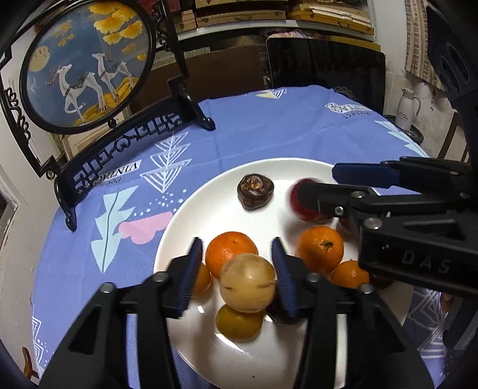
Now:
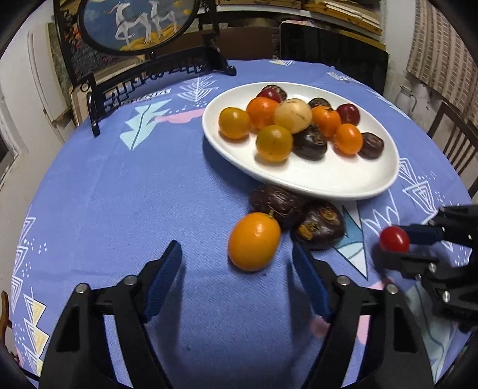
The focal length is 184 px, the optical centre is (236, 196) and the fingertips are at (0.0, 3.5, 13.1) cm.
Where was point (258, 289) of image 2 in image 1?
out of view
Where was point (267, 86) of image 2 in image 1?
[245, 180]
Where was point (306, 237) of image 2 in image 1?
out of view
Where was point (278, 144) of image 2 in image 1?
[240, 333]
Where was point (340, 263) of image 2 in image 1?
out of view
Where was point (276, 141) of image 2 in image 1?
[237, 331]
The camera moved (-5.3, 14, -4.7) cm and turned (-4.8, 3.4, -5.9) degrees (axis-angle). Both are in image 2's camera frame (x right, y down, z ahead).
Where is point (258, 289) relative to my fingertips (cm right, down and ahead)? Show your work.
Same point in image 1: out of view, so can't triangulate
Estimated depth ≈ 11.8 cm
Right of the camera ≈ 1.5 cm
Down from the camera ≈ 6.6 cm
Offset = (right, down, depth) − fingertips = (1.5, 6.6, 11.8) − (0.0, 3.5, 13.1) = (1.5, 3.1, -1.3) cm
If I closed now, would that point be between the fingertips? no
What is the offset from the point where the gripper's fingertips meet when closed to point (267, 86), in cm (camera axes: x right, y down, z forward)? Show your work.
Same point in image 1: (245, 180)
Lens distortion: too large to triangulate
Estimated depth ≈ 25.7 cm
Right of the camera ≈ 5.0 cm
Down from the camera ≈ -17.8 cm
Offset = (right, down, depth) − fingertips = (5.0, -17.8, 25.7) − (0.0, 3.5, 13.1) = (5.0, -21.3, 12.6) cm
If I closed now, would that point be between the fingertips? no
